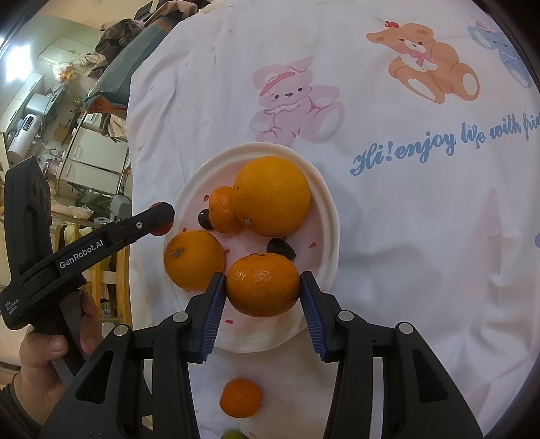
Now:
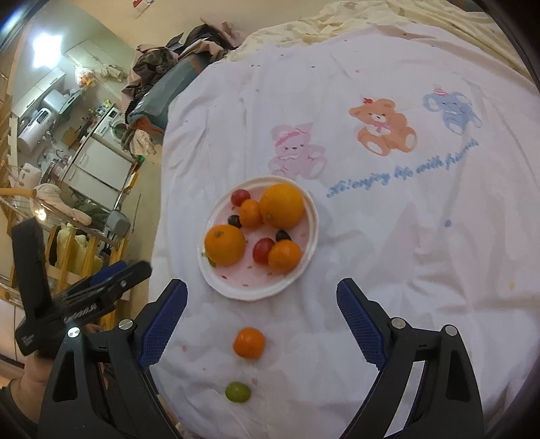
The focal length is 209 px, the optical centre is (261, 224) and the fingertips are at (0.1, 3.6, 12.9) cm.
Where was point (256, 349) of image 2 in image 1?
[251, 410]
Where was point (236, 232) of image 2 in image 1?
[206, 241]
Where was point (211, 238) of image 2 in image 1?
[169, 258]
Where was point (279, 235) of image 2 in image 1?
[270, 248]
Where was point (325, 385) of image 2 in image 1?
out of view
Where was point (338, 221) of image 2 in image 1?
[374, 222]
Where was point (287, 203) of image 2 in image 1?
[276, 193]
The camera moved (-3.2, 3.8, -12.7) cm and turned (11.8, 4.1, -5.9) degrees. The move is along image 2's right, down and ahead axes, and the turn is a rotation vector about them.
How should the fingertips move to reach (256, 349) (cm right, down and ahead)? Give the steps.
In image 1: (251, 410)
Lens distortion: too large to triangulate
Estimated depth ≈ 22.3 cm
Right of the camera ≈ -0.6 cm
Down from the camera ≈ 15.4 cm
From the fingertips = (right, down, depth) - fingertips = (-0.6, 15.4, 22.3) - (0.1, 3.6, 12.9) = (-0.7, 11.8, 9.4) cm
Between the fingers? no
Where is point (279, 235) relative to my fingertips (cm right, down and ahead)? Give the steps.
In image 1: (270, 248)
Lens distortion: small
With the camera's turn undone = (270, 248) rotated by (-11.8, -4.1, 5.9) degrees = (250, 293)
Parallax in y = 293 - 235 = 58 px
Pixels from centre = 293 - 224 = 69 px
Depth = (focal length * move down - pixels from centre * move ahead) / parallax = (209 * 3.8 - 69 * (-12.7)) / 58 = (794.2 - (-876.3)) / 58 = 1670.5 / 58 = 28.8 cm
Right of the camera = (x - centre x) * depth / focal length = (279 - 261) * 28.8 / 209 = 2.5 cm
Down from the camera = (y - centre y) * depth / focal length = (235 - 224) * 28.8 / 209 = 1.5 cm
From the fingertips = (right, down, depth) - fingertips = (2.5, 1.5, 28.8) - (0.1, 3.6, 12.9) = (2.4, -2.1, 15.9) cm
Between the fingers? no
